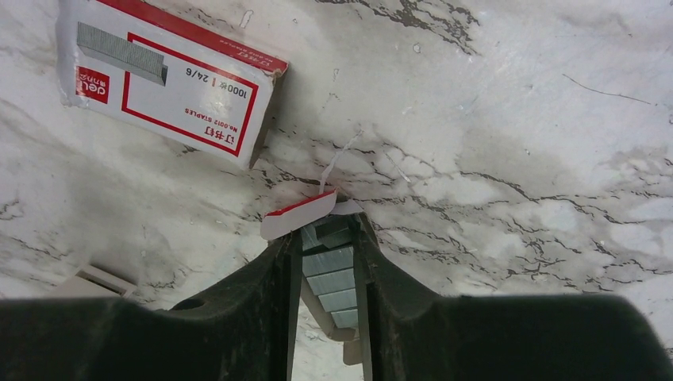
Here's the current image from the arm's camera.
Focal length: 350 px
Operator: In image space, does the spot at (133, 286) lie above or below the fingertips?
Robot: In the image, the spot at (133, 286) is below the fingertips.
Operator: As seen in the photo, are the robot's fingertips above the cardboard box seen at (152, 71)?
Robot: No.
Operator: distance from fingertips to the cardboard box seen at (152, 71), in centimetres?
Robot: It's 8.9 cm.
